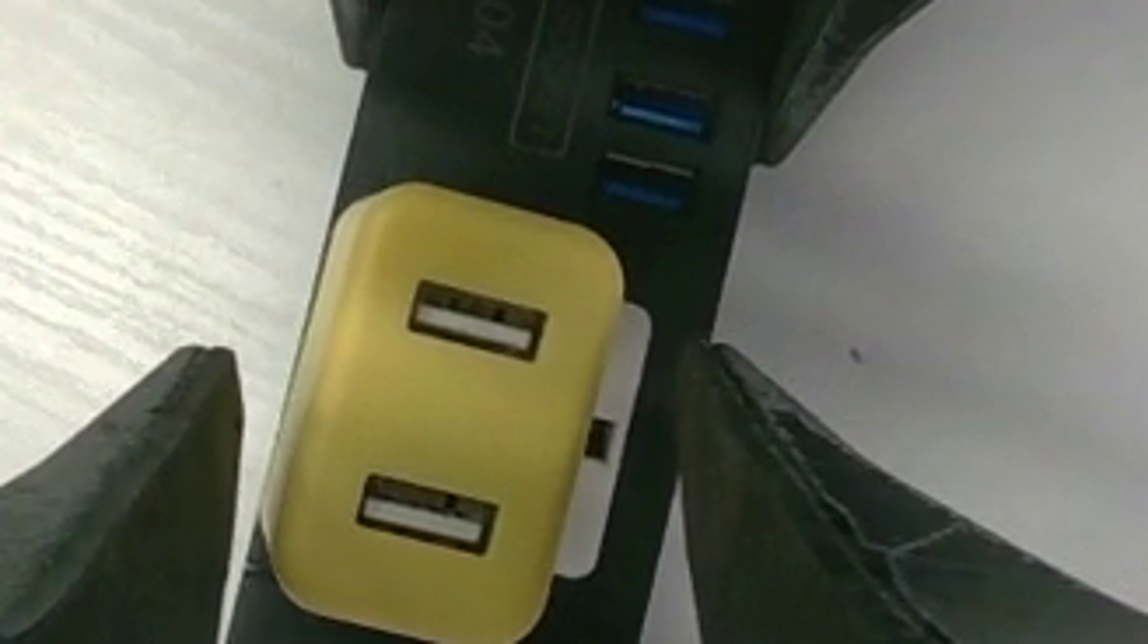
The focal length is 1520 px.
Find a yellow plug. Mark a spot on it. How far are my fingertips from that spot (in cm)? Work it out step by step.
Where the fingertips would meet: pixel (452, 372), depth ≈ 15.0 cm
Yellow plug: pixel (470, 285), depth ≈ 14.0 cm
Ahead = object depth - fingertip depth = 14.0 - 15.0 = -1.0 cm
Right of the fingertips ≈ 0.2 cm
Down from the fingertips ≈ -0.9 cm
Total distance = sqrt(ahead^2 + right^2 + down^2) = sqrt((-1.0)^2 + 0.2^2 + (-0.9)^2) = 1.4 cm
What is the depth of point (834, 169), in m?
0.22
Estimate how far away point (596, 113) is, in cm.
18.6
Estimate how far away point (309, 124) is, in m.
0.22
